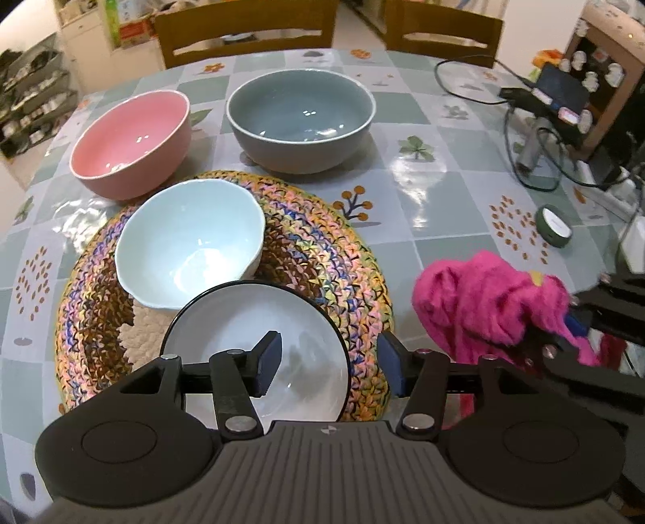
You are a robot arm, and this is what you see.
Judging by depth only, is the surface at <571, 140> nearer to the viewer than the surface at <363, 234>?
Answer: No
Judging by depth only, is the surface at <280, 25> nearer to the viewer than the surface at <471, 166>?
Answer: No
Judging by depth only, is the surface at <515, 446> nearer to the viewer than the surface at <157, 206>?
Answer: Yes
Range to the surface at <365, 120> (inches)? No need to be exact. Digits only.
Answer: 12
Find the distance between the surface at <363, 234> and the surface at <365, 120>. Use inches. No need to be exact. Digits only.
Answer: 5
